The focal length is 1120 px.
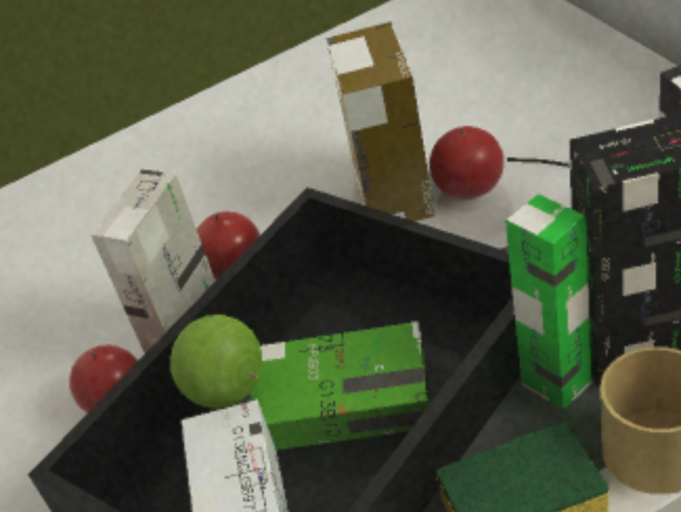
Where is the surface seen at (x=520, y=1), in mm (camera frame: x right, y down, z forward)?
(219, -309, 1383)

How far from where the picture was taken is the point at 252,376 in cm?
90.7

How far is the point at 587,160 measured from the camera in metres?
0.805

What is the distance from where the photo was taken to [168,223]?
3.192 feet

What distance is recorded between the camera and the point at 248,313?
1034 mm

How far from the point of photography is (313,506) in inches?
35.00

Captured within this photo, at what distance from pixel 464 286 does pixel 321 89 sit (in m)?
0.410

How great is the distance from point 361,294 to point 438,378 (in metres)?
0.133

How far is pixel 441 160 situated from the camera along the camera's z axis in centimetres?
109.7

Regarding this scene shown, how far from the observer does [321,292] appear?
1068mm

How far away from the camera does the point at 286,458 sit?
930 mm

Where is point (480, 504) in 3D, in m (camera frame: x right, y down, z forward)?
(0.104, 0.184, 0.823)

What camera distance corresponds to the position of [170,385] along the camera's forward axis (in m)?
0.970

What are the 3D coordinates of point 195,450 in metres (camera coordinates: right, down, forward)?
(-0.113, 0.152, 0.864)
